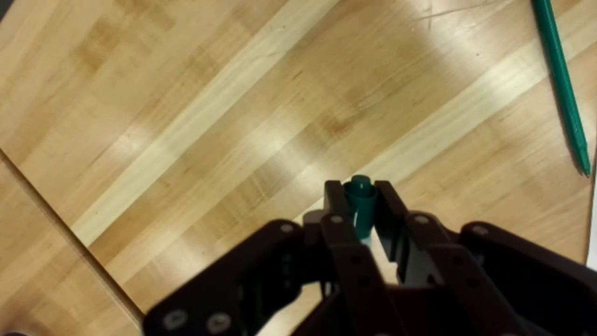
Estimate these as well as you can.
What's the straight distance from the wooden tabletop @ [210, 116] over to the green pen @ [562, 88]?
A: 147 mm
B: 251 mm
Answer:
B
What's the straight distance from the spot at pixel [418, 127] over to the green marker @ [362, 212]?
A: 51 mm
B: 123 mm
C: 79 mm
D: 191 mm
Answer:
B
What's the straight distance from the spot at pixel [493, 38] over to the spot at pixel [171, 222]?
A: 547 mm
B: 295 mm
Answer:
B
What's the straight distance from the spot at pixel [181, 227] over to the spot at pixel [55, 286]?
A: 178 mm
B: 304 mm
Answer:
A
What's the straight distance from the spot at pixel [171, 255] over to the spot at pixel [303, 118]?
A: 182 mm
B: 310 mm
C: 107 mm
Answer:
A
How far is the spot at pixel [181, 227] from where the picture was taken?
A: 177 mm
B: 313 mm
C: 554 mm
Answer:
B
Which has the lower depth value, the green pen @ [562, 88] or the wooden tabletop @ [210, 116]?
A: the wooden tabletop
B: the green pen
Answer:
B
